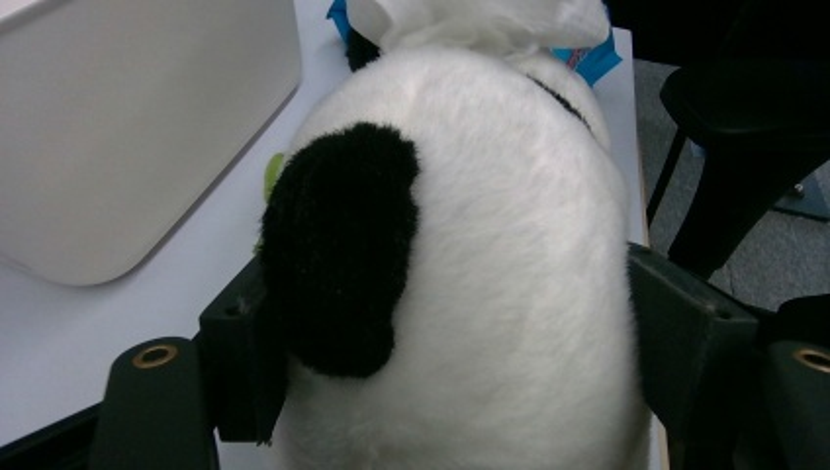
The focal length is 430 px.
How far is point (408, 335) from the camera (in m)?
0.07
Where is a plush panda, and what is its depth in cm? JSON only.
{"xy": [470, 265], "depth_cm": 7.3}
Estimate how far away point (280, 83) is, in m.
0.33
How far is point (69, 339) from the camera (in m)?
0.23
